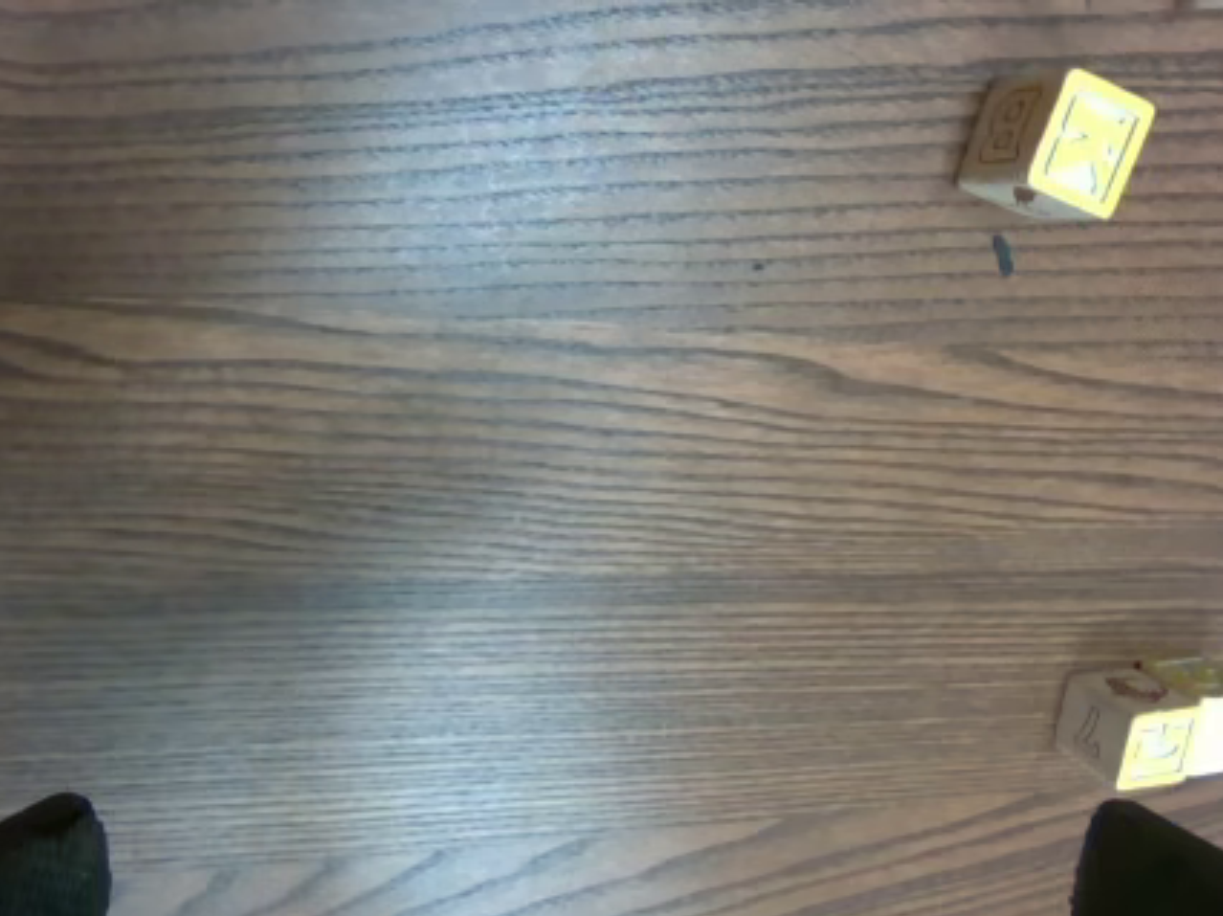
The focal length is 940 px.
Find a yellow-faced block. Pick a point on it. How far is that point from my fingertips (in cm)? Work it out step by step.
Where the fingertips would meet: pixel (568, 849), depth ≈ 9.5 cm
Yellow-faced block: pixel (1063, 127), depth ≈ 23.4 cm
Ahead = object depth - fingertip depth = 23.4 - 9.5 = 13.9 cm
Right of the fingertips ≈ 12.4 cm
Down from the fingertips ≈ -13.3 cm
Distance = √(ahead² + right² + down²) = √(13.9² + 12.4² + (-13.3)²) = 22.9 cm
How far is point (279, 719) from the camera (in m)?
0.263
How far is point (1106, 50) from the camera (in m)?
0.263
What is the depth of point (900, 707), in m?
0.320
